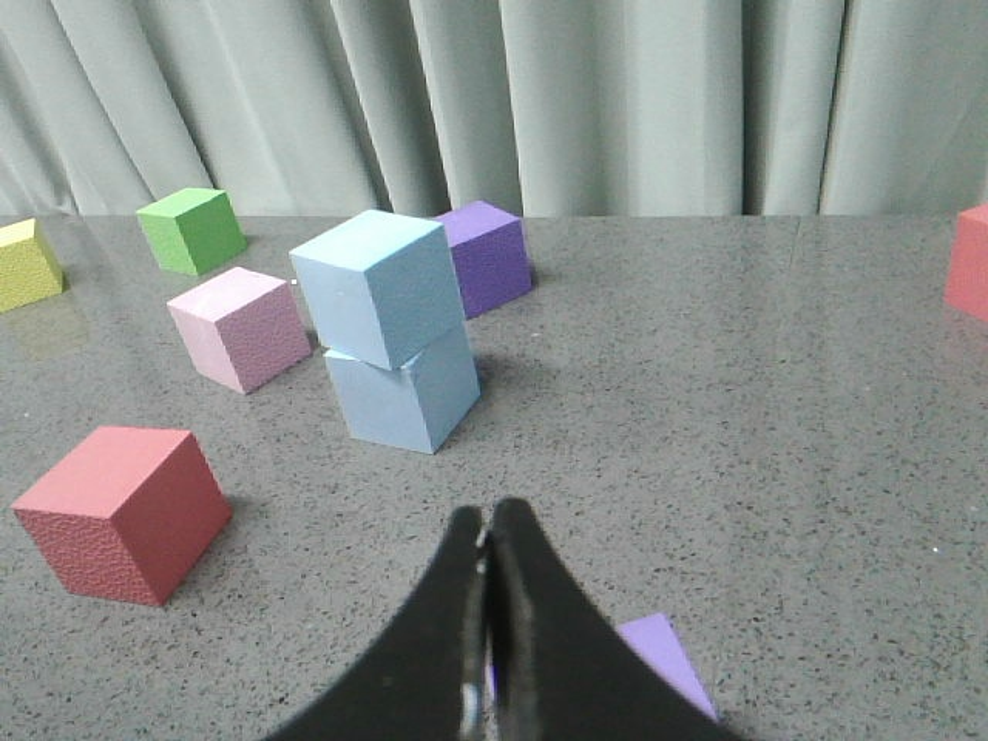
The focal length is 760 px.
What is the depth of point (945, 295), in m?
0.470
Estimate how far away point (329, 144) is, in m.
0.749
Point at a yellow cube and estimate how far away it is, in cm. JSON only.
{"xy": [33, 278], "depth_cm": 72.3}
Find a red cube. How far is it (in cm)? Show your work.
Position in the image: (965, 294)
Endpoints: (966, 210), (966, 312)
Size in the image = 312 - 210 = 102 px
Actual size ≈ 6.2 cm
Distance = focal length · actual size / size in the image = 760 · 6.2 / 102 = 46.2 cm
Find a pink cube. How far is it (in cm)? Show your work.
Position in the image: (238, 323)
Endpoints: (216, 276), (268, 380)
Size in the image = √((268 - 216)² + (380 - 276)²) = 116 px
Actual size ≈ 8.3 cm
Distance = focal length · actual size / size in the image = 760 · 8.3 / 116 = 54.4 cm
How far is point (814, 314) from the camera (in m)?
0.485
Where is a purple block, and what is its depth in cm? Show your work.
Position in the image: (485, 238)
Endpoints: (474, 203), (503, 302)
Size in the image = √((503 - 474)² + (302 - 203)²) = 103 px
Actual size ≈ 8.0 cm
Distance = focal length · actual size / size in the image = 760 · 8.0 / 103 = 59.0 cm
